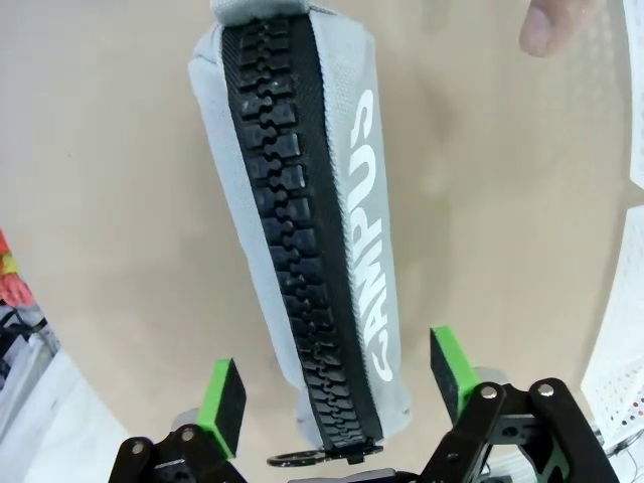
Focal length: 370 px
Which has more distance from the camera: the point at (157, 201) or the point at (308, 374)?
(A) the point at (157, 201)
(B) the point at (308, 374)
(A) the point at (157, 201)
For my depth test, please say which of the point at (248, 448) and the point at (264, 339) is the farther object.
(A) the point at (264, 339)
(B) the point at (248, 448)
(B) the point at (248, 448)
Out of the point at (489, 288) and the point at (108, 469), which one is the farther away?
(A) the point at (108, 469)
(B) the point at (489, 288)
(A) the point at (108, 469)
